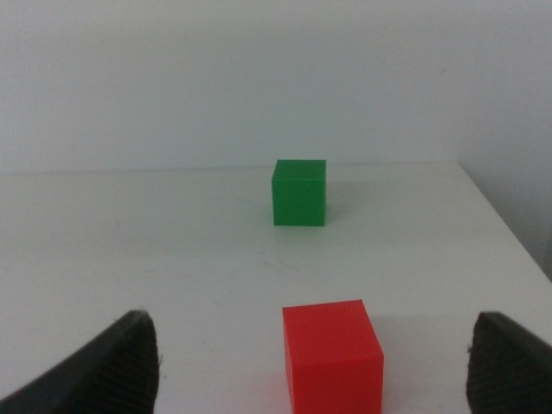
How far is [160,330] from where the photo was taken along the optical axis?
1.260ft

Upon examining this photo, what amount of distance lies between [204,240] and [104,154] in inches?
9.24

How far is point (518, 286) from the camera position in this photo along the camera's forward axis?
42.3 centimetres

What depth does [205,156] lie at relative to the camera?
0.652 meters

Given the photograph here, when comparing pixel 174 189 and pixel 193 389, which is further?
pixel 174 189

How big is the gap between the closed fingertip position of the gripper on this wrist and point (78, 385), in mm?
54

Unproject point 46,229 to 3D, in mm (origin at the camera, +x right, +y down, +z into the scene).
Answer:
(-222, 22, 511)

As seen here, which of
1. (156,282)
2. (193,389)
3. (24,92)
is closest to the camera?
(193,389)

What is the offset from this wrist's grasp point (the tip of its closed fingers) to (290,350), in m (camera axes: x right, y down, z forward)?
(-0.001, 0.047, 0.166)

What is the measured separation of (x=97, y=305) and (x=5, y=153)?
340 millimetres

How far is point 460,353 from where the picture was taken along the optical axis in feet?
1.169

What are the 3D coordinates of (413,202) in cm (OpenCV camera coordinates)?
(14.8, -0.4, 55.6)

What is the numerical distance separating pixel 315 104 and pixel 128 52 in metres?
0.222

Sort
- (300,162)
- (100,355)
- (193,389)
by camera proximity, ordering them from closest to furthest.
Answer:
1. (100,355)
2. (193,389)
3. (300,162)

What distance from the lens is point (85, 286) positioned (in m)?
0.427

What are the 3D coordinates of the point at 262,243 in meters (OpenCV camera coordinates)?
(-0.012, 0.034, 0.488)

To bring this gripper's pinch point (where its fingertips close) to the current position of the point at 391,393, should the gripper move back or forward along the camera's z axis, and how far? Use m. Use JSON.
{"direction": "forward", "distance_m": 0.208}

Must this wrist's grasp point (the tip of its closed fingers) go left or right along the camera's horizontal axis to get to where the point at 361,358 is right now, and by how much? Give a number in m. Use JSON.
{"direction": "right", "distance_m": 0.036}

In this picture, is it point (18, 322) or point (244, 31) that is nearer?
point (18, 322)

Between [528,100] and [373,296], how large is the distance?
0.367 m

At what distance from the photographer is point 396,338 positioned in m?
0.370

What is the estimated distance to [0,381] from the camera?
338 mm

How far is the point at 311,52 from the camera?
0.594 metres

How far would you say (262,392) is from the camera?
32.9cm

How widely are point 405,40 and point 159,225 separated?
342mm

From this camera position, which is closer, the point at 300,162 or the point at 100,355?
the point at 100,355
